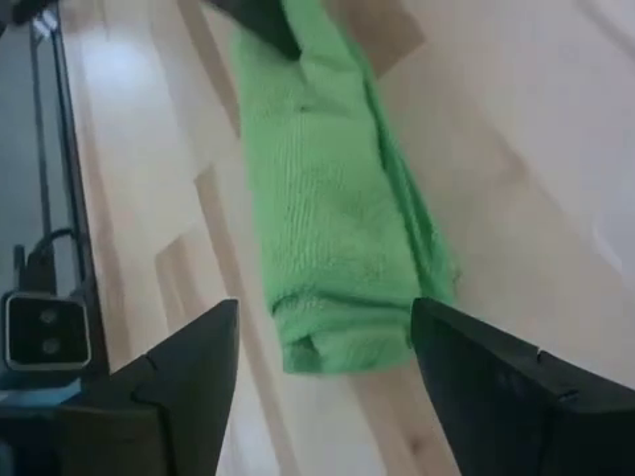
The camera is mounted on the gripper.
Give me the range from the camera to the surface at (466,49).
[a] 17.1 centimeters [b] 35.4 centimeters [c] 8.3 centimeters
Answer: [a] 17.1 centimeters
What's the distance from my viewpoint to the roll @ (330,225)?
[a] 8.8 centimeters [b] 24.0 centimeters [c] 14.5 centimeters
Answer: [c] 14.5 centimeters
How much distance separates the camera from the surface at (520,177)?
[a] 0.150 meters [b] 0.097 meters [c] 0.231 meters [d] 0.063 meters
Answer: [a] 0.150 meters
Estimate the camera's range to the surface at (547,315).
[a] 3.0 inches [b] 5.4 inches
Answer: [b] 5.4 inches
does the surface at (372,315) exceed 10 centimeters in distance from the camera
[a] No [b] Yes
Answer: [b] Yes
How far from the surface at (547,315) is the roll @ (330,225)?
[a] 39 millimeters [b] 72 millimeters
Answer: [b] 72 millimeters
